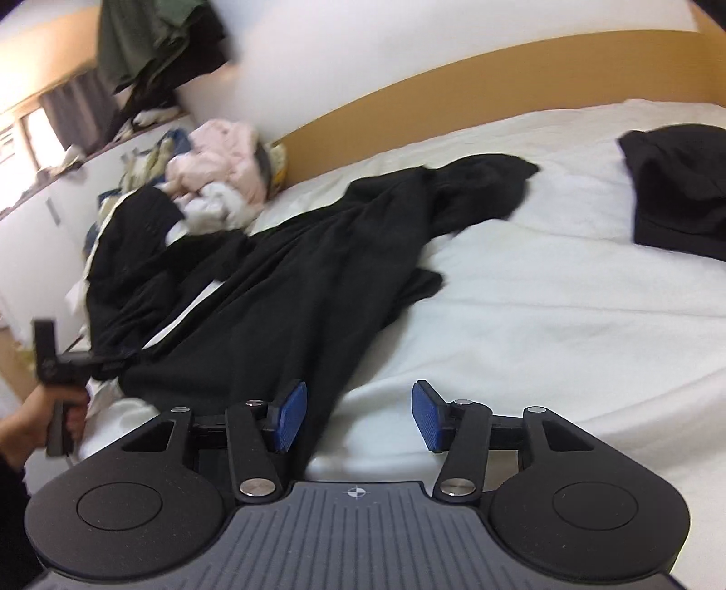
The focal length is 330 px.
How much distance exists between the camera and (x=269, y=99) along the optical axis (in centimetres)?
112.9

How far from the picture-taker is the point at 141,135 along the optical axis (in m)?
1.185

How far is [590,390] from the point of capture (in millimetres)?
122

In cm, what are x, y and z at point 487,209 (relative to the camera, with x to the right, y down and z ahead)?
(12.2, -9.7, 31.0)

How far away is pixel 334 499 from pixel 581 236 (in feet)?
0.866

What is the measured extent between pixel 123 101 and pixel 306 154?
1100 mm

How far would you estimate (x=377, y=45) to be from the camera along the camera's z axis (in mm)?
814

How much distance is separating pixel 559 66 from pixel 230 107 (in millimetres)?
1319

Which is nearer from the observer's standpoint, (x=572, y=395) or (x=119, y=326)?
(x=572, y=395)

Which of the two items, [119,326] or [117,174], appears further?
[117,174]

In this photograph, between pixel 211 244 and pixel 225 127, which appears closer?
pixel 211 244

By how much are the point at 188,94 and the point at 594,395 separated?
6.249 ft

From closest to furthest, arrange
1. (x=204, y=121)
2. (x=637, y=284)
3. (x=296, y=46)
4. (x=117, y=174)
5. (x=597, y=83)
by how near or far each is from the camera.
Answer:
(x=637, y=284), (x=597, y=83), (x=296, y=46), (x=117, y=174), (x=204, y=121)

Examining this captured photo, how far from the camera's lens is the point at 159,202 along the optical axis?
2.220ft

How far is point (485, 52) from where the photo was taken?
0.684m

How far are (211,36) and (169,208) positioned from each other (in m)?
0.878

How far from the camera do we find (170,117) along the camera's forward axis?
1294 millimetres

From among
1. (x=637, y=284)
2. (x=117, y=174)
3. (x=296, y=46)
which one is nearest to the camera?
(x=637, y=284)

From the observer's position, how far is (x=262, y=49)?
97.9cm

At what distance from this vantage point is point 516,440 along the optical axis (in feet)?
0.274

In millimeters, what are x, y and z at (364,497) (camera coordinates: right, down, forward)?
(0, 35, 55)

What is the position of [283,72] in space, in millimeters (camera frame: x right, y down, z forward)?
(-310, -888, 1023)

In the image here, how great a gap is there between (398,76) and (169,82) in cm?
98.8
